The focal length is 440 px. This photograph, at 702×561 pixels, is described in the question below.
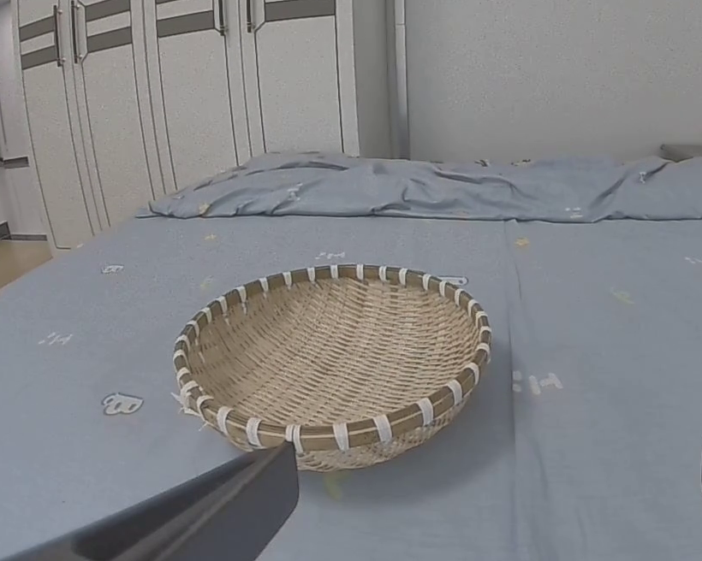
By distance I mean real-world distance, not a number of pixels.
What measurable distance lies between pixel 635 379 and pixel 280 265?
1.809 ft

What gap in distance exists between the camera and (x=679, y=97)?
4.702ft

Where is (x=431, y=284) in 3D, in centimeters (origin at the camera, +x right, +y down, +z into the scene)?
(8.3, 0.4, 46.9)

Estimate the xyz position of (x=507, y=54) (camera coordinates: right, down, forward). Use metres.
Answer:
(0.598, -0.934, 1.599)

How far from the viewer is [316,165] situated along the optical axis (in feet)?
3.920

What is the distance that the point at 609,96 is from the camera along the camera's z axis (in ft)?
5.026

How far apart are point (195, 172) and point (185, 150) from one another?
0.088m

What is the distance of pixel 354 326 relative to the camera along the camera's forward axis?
1.710 ft

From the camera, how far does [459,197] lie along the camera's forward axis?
0.897 metres

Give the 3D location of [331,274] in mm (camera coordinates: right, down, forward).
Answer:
(-23, -6, 526)

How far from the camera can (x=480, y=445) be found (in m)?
0.342

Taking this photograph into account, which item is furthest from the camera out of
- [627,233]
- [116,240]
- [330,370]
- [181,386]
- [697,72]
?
[697,72]

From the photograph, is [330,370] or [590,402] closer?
[590,402]

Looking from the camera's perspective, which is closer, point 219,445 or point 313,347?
point 219,445

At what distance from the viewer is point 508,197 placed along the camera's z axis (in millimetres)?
859

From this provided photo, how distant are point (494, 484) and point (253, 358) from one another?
0.266m

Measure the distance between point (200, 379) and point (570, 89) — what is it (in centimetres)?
178.6

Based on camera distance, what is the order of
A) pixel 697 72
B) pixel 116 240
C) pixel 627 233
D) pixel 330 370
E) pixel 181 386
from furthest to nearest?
pixel 697 72 → pixel 116 240 → pixel 627 233 → pixel 330 370 → pixel 181 386

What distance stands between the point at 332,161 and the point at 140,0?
1.002 m

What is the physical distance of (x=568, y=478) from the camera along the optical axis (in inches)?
11.49

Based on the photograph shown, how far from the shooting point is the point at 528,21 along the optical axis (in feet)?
4.976

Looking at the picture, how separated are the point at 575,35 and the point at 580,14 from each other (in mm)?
90

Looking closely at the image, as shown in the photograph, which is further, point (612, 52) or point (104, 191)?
point (104, 191)
